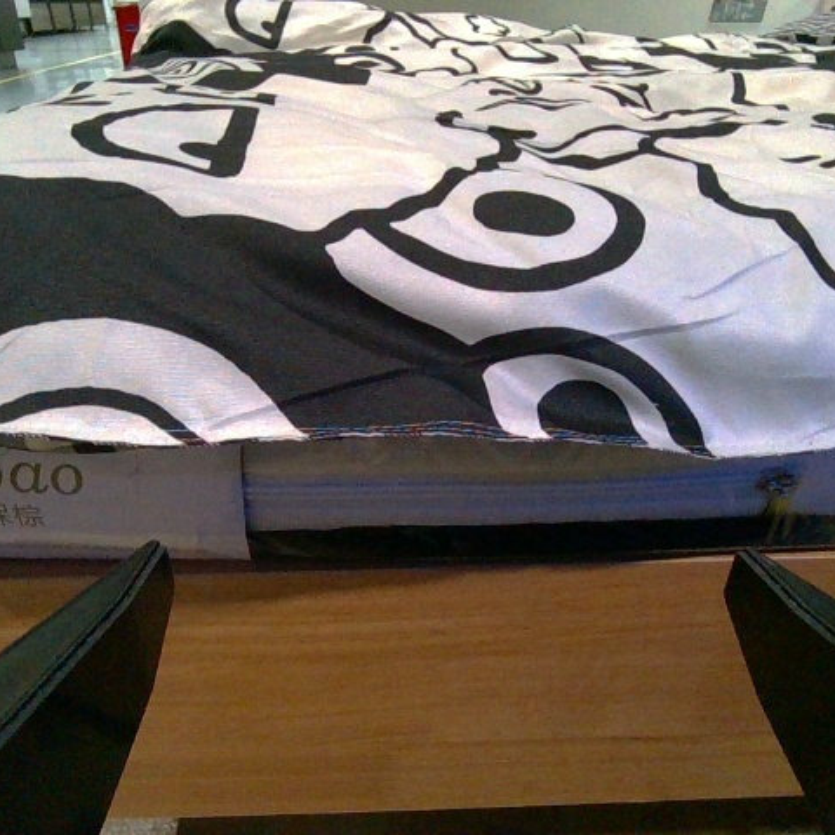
Operator: To grab the mattress label at [73, 496], do I steer left or right?
Robot: Left, no doubt.
Operator: Forward distance along the gripper's axis, fingertips to the wooden board at [437, 681]?
Robot: That'd be 11.4 centimeters.
Operator: Given the gripper's current pointing direction, how far ahead of the fingertips is the mattress label at [73, 496]?
Robot: 11.7 centimeters or so.
Operator: Camera frame question: should the TCP go up or down to point at the wooden board at [437, 681]?
Robot: Down, in the image.
